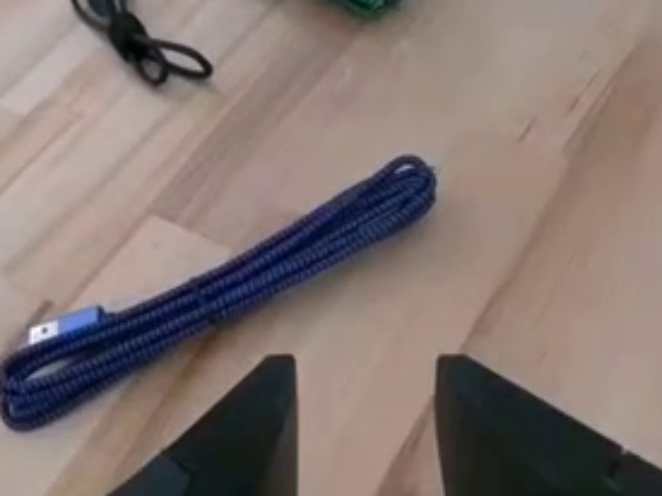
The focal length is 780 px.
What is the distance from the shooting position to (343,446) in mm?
246

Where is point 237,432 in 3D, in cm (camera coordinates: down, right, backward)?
(1.9, -1.0, -7.9)

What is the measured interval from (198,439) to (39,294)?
242mm

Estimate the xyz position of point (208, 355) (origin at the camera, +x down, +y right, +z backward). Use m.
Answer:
(0.038, -0.043, -0.272)

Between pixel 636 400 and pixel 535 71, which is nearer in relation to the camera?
pixel 636 400

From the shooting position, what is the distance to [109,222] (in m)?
0.315

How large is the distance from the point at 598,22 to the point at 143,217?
212 millimetres

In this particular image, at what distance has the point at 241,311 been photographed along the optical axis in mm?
280

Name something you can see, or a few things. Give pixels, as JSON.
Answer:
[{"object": "blue braided cable", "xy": [217, 290]}]

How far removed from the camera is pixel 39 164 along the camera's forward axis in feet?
1.119

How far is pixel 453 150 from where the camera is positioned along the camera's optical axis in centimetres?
31.2

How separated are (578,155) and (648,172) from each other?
26 millimetres

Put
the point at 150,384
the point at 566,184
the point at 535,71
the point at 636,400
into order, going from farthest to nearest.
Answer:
the point at 535,71 > the point at 566,184 > the point at 150,384 > the point at 636,400

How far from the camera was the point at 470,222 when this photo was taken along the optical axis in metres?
0.290

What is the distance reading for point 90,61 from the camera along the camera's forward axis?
1.243ft

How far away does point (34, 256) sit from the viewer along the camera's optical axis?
310mm

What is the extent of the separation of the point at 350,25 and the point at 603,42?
112 millimetres

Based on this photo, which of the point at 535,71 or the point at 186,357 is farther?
the point at 535,71
